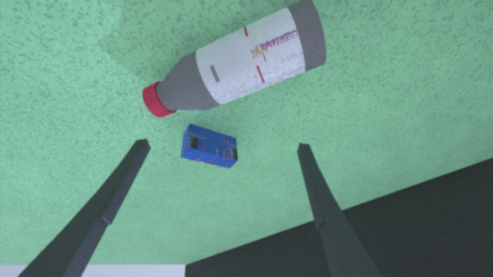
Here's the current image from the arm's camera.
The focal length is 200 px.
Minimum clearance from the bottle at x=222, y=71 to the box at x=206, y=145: 4 cm
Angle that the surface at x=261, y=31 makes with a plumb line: 21°
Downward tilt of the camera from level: 39°
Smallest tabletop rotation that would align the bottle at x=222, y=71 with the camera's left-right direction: 22°
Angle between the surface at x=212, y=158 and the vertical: 89°
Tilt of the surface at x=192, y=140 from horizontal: 90°
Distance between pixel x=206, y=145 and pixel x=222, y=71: 11 cm
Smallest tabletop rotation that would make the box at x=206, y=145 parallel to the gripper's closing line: 31°
